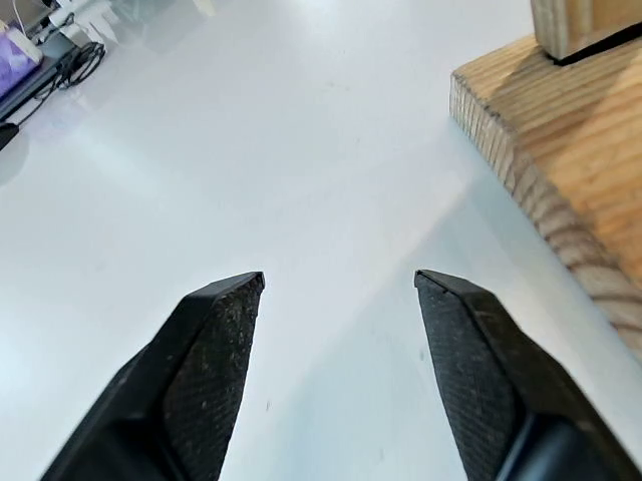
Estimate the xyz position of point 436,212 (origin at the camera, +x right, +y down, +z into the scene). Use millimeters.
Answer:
(50, -22, 142)

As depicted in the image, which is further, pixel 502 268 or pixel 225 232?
pixel 225 232

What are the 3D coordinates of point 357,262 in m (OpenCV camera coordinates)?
(0.013, 0.001, 0.141)

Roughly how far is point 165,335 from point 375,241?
0.332 ft

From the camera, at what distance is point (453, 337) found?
73 millimetres

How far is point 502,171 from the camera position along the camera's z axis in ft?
0.452

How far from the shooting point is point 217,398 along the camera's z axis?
70 mm

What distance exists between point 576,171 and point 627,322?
0.053 m

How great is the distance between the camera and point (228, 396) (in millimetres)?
76

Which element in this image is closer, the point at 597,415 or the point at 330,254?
the point at 597,415

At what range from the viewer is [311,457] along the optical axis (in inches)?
4.13

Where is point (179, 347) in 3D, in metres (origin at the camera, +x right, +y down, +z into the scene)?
(-0.030, 0.017, 0.060)

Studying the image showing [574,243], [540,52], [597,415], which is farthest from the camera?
[540,52]

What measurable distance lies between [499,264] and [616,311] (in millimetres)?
38

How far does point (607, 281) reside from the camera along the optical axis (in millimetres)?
97

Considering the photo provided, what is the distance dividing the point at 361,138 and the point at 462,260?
100 mm

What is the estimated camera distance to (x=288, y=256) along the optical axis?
6.18 inches

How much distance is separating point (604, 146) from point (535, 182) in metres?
0.024

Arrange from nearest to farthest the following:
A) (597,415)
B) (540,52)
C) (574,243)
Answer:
(597,415), (574,243), (540,52)

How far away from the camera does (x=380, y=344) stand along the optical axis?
0.118 m

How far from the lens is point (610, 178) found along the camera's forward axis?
10.2 cm

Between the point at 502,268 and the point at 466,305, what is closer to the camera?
the point at 466,305
